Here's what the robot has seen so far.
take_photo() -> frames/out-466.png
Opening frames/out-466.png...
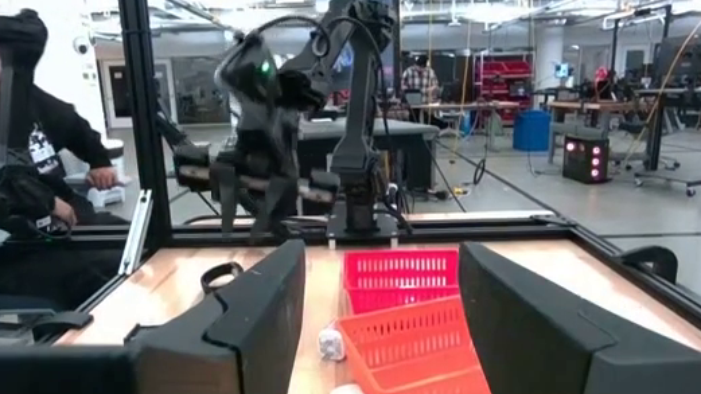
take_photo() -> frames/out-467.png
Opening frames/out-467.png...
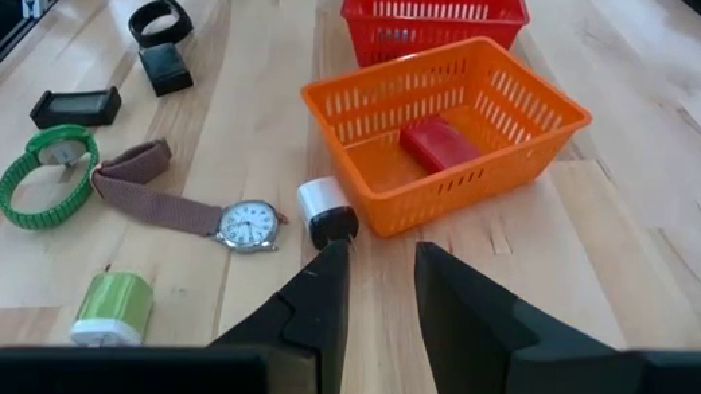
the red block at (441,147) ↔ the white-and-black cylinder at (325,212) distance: 0.3 ft.
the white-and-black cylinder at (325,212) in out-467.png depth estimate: 0.9 ft.
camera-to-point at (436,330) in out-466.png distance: 1.5 ft.
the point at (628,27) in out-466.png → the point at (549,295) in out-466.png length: 17.8 ft.
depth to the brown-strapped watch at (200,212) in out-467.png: 1.0 ft.
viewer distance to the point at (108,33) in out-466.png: 10.9 ft.
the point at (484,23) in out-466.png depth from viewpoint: 14.3 ft.
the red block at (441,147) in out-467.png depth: 1.0 ft.
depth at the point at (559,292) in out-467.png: 0.8 ft.
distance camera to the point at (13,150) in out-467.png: 1.1 ft.
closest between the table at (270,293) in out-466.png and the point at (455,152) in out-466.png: The table at (270,293) in out-466.png.
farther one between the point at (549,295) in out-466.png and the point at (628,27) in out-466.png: The point at (628,27) in out-466.png.
